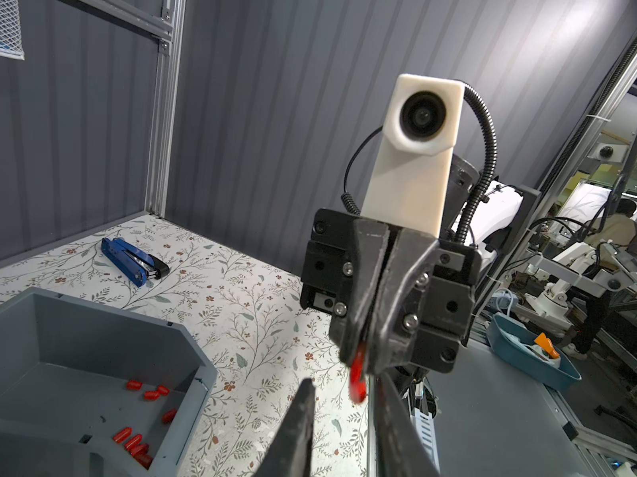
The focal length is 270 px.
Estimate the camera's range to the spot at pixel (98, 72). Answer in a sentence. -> The estimated depth of the spot at pixel (98, 72) from the camera is 59.8 cm.
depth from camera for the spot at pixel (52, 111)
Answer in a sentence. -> The depth of the spot at pixel (52, 111) is 54.5 cm.
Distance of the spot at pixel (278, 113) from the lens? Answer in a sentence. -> The spot at pixel (278, 113) appears at a camera distance of 73.0 cm.
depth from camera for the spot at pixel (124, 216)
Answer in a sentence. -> The z-distance from the camera to the spot at pixel (124, 216) is 80.3 cm.
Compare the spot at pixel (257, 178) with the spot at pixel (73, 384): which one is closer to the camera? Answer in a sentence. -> In this photo, of the spot at pixel (257, 178) and the spot at pixel (73, 384), the one closer to the camera is the spot at pixel (73, 384).
